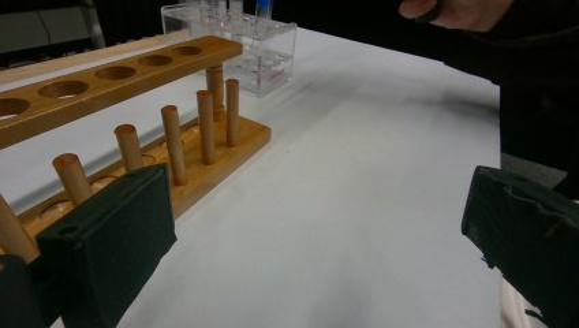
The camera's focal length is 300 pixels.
<question>Does the surface at x=138, y=85 appear deeper in the image than the wooden rack at x=127, y=138? (Y/N)</question>
<answer>Y.</answer>
<question>What is the range offset of the surface at x=179, y=92 behind the surface at x=167, y=73? I need it in centimeters.</question>
<answer>~16.3 cm.</answer>
<question>How far do you reckon the wooden rack at x=127, y=138 is from the surface at x=260, y=309? I need it in centimeters.</question>
<answer>~11.4 cm.</answer>
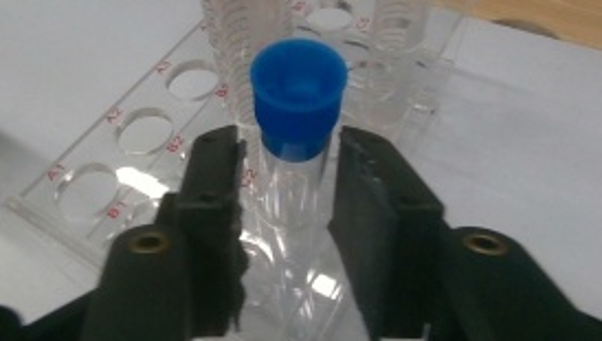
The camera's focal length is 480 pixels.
<question>Does the surface at x=93, y=284 appear deeper in the image than the surface at x=528, y=102? (Y/N)</question>
<answer>N.</answer>
<question>What is the range offset of the surface at x=484, y=93 behind the surface at x=486, y=276? I need it in centimeters.</question>
<answer>~17.3 cm.</answer>
<question>How far do you reckon the surface at x=528, y=102 is from the surface at x=486, y=276? I need it in centimeters.</question>
<answer>~19.3 cm.</answer>
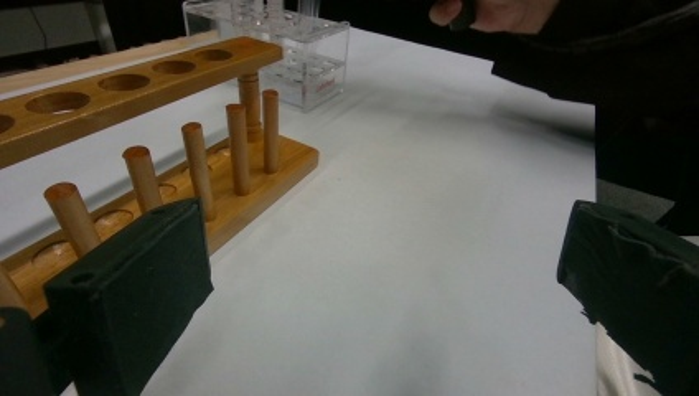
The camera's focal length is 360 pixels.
<question>Does the surface at x=10, y=236 appear deeper in the image than the surface at x=124, y=172? (Y/N)</question>
<answer>N.</answer>
<question>What is the range offset of the surface at x=541, y=139 behind the surface at x=325, y=253? I need it in centimeters.</question>
<answer>~15.0 cm.</answer>
<question>How far do you reckon the surface at x=325, y=253 is from the surface at x=124, y=172? I need it in centimeters.</question>
<answer>~16.2 cm.</answer>
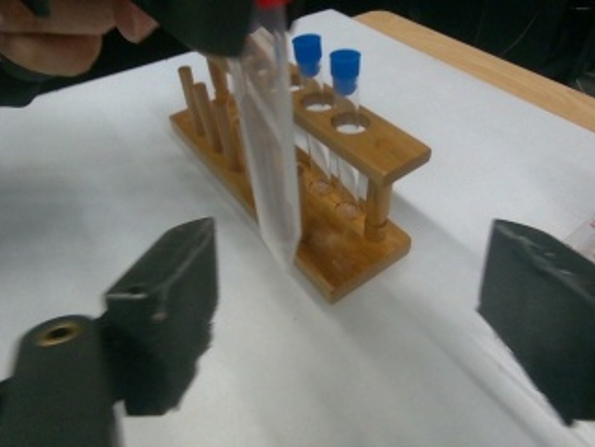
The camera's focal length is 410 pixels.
<question>Does the wooden rack at x=326, y=187 appear deeper in the image than the surface at x=553, y=60? (Y/N)</question>
<answer>N.</answer>
<question>How far do you reckon the surface at x=452, y=295 is from the wooden rack at x=326, y=187? I need it in centimeters.</question>
<answer>~11.5 cm.</answer>
